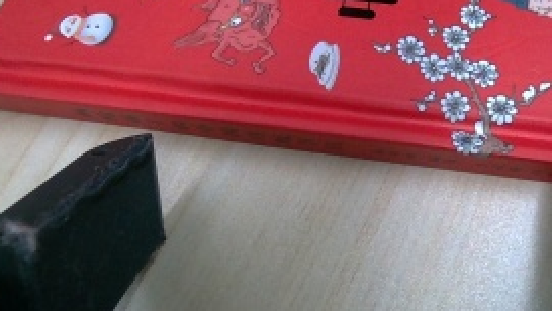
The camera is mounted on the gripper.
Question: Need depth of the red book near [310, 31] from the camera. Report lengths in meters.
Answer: 0.102 metres

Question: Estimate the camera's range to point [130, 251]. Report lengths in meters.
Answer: 0.076 metres

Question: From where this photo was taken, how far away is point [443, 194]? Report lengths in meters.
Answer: 0.096 metres

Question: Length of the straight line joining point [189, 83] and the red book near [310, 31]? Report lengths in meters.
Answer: 0.031 metres

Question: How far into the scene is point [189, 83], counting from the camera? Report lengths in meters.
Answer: 0.095 metres

